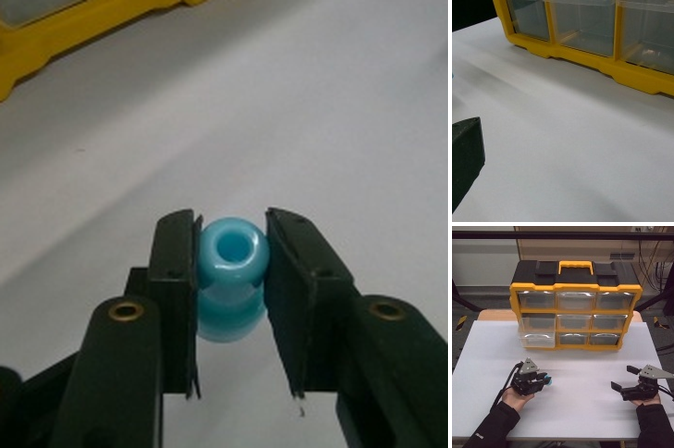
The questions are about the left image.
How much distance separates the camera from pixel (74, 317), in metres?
About 0.155 metres
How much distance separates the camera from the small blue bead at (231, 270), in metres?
About 0.086 metres
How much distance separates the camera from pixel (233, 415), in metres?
About 0.145 metres
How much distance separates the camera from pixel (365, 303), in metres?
About 0.075 metres
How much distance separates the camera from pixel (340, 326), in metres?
About 0.076 metres
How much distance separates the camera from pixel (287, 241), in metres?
About 0.089 metres
